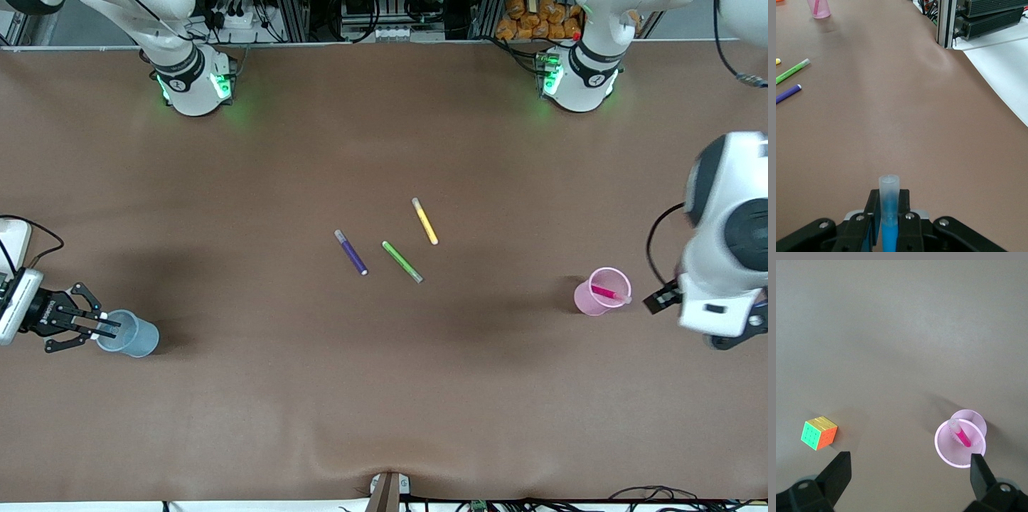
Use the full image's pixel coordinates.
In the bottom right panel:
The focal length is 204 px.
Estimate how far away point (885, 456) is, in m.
0.526
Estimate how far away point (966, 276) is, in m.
0.411
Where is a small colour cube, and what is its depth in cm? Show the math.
Location: (819, 433)
Edge pixels: (804, 423), (832, 441)
Span in pixels = sqrt((832 - 804)^2 + (441 - 423)^2) = 33 px
Real span: about 9.0 cm
Distance = focal length * real span / span in pixels = 204 * 9.0 / 33 = 55.6 cm
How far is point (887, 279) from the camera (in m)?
0.473
